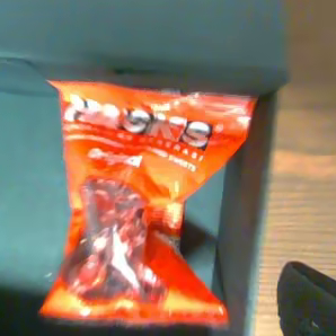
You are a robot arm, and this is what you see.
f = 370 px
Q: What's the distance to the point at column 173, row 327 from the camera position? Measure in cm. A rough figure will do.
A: Approx. 25 cm.
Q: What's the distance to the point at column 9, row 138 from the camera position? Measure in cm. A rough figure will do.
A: Approx. 24 cm.
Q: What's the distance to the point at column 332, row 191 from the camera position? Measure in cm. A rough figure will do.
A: Approx. 26 cm.
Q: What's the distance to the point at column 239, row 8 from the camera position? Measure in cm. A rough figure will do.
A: Approx. 20 cm.
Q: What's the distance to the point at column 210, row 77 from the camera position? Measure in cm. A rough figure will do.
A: Approx. 18 cm.
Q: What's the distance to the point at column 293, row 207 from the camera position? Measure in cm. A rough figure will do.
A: Approx. 26 cm.
